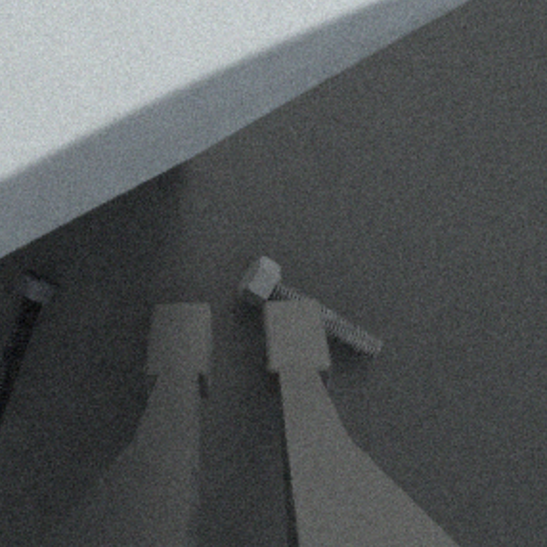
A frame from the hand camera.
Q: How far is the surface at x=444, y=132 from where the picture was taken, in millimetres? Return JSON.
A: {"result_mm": 114}
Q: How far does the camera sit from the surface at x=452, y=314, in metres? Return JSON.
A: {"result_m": 0.121}
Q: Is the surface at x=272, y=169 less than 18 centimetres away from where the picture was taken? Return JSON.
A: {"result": true}
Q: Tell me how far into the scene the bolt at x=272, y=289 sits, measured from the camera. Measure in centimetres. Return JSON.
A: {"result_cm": 10.0}
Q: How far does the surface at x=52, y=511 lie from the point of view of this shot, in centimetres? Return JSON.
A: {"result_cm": 10.3}
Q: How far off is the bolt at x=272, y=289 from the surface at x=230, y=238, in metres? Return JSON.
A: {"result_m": 0.013}
